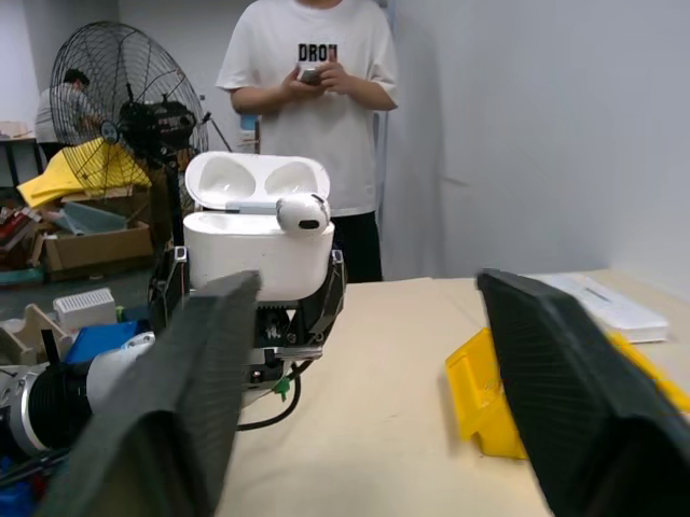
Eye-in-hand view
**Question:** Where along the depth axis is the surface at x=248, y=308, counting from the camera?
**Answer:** 9.4 cm.

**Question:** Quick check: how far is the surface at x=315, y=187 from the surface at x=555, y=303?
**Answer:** 14.0 cm.

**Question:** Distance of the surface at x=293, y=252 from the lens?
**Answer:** 18.2 cm.

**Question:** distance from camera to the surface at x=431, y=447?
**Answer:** 37.6 cm.

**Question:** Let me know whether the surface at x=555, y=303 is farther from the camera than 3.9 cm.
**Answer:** Yep.

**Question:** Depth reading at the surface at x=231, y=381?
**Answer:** 7.9 cm.

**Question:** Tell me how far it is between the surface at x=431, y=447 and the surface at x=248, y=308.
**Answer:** 33.8 cm.

